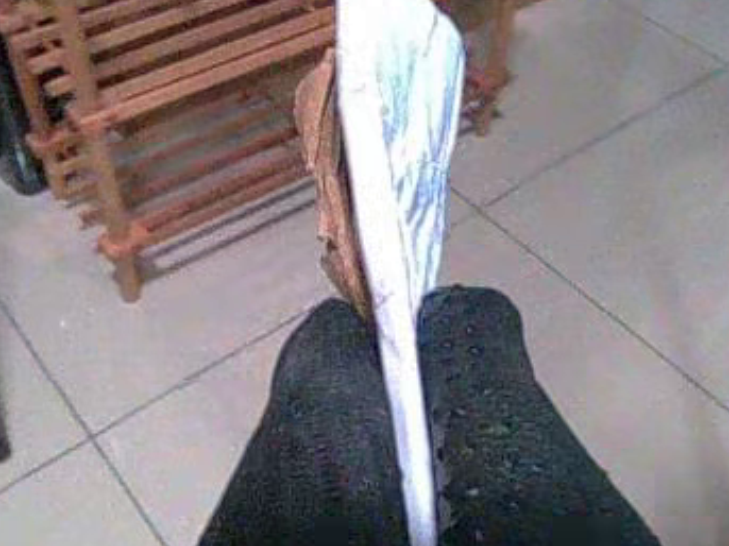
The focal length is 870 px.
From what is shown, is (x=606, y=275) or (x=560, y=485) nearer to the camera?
(x=560, y=485)

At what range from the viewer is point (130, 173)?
3.267 ft

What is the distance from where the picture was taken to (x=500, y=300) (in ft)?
0.287

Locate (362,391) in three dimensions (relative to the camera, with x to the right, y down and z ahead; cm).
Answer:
(0.0, 1.0, 7.3)

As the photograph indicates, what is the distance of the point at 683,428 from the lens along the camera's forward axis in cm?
90.0

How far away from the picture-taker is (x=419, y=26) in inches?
3.99

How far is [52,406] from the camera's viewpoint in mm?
858

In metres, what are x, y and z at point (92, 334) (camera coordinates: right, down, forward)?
(-0.294, 0.066, 0.915)

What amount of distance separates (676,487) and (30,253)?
2.428 feet

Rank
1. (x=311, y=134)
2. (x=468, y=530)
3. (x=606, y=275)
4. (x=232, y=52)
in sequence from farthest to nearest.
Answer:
(x=606, y=275), (x=232, y=52), (x=311, y=134), (x=468, y=530)

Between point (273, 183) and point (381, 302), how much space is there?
91.1 centimetres

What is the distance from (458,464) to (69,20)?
2.246 feet

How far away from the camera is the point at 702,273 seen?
1.034 m

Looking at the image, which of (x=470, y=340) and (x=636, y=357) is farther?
(x=636, y=357)

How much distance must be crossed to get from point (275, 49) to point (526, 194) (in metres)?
0.416

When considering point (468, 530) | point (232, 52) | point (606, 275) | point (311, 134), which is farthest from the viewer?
point (606, 275)

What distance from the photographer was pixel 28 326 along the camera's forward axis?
915 millimetres

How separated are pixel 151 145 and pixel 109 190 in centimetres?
21.7

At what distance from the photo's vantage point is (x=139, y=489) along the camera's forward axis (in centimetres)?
81.1

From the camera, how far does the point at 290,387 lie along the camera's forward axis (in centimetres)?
7.5

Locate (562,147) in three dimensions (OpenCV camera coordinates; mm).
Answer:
(261, -167, 1164)

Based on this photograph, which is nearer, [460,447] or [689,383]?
[460,447]

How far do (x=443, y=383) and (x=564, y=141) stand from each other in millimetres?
1146
